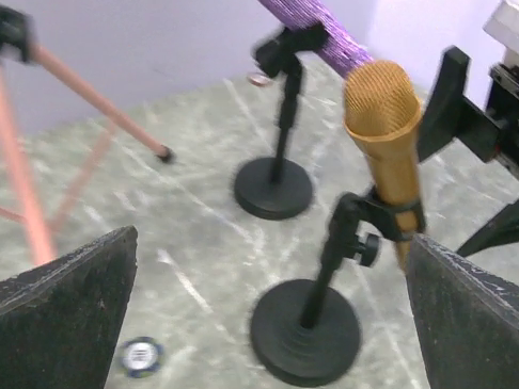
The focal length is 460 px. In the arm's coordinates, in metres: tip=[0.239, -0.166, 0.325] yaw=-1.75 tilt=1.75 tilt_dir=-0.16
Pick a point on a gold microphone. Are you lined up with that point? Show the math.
Gold microphone: at (382, 108)
Going straight down, the gripper lands: below the image
Gap right in the image ≈ 0.065 m
Gap up in the image ≈ 0.138 m
Image right, in the arm's axes = (cos(yaw), sin(yaw)) = (cos(-1.75), sin(-1.75)) = (-0.178, -0.984)
Image up, in the arm's axes = (-sin(yaw), cos(yaw)) = (0.984, -0.178)
Move = gap right × image right + gap up × image up = 0.065 × (-0.178, -0.984) + 0.138 × (0.984, -0.178) = (0.124, -0.089) m
New position = tip + move = (0.239, -0.166) + (0.124, -0.089) = (0.363, -0.255) m
Distance to move = √(0.124² + (-0.089)²) = 0.153 m
Lined up (within 0.02 m)? 0.153 ≥ 0.02, so no
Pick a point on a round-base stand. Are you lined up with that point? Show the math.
Round-base stand: at (308, 356)
Going straight down, the gripper lands: below the image
Gap right in the image ≈ 0.062 m
Gap up in the image ≈ 0.123 m
Image right, in the arm's axes = (cos(yaw), sin(yaw)) = (cos(-1.75), sin(-1.75)) = (-0.178, -0.984)
Image up, in the arm's axes = (-sin(yaw), cos(yaw)) = (0.984, -0.178)
Move = gap right × image right + gap up × image up = 0.062 × (-0.178, -0.984) + 0.123 × (0.984, -0.178) = (0.110, -0.083) m
New position = tip + move = (0.239, -0.166) + (0.110, -0.083) = (0.349, -0.249) m
Distance to move = √(0.110² + (-0.083)²) = 0.138 m
Lined up (within 0.02 m)? 0.138 ≥ 0.02, so no
